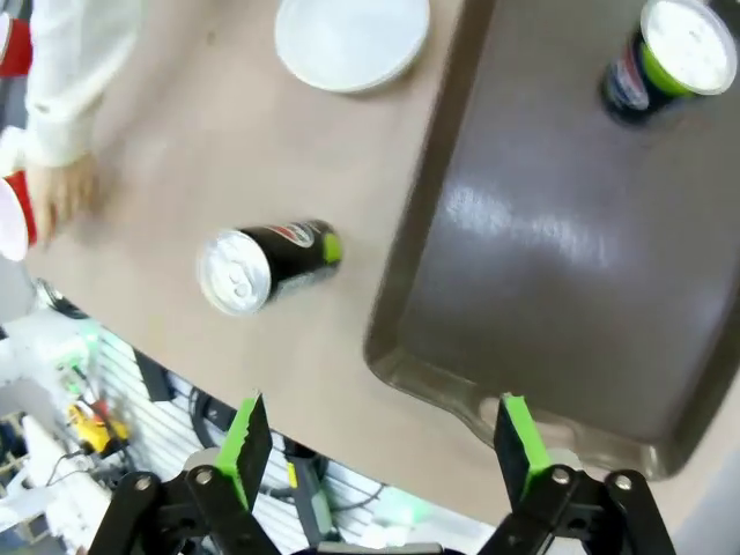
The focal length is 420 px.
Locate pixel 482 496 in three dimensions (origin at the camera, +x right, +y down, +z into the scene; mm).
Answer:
(97, 190, 339)

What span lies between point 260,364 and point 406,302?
0.158 meters

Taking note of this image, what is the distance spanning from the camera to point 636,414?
0.929ft

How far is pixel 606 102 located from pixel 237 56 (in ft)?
1.021

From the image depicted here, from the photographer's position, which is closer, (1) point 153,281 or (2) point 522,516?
(2) point 522,516

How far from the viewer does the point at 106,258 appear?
16.98 inches

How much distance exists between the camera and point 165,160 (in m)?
0.374

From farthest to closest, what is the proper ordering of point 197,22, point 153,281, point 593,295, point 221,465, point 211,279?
point 153,281 → point 197,22 → point 593,295 → point 211,279 → point 221,465

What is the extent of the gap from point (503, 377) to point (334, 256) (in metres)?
0.162

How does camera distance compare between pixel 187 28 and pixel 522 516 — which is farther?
pixel 187 28

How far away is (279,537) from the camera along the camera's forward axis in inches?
24.61

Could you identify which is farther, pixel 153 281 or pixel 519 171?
pixel 153 281

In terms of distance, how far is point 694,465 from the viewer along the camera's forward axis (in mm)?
273

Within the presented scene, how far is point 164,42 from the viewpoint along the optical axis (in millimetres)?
351

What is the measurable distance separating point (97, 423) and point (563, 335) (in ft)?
2.663

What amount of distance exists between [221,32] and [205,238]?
20.2cm

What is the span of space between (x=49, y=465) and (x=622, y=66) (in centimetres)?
125.6

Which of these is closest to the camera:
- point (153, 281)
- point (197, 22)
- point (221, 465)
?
point (221, 465)

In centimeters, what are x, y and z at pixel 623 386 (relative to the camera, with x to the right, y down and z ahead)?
(19.4, 7.8, 28.3)

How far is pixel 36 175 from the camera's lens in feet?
0.968

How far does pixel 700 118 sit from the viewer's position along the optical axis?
0.742ft

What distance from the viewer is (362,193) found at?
12.63 inches

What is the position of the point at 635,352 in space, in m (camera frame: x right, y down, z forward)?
(0.198, 0.050, 0.276)
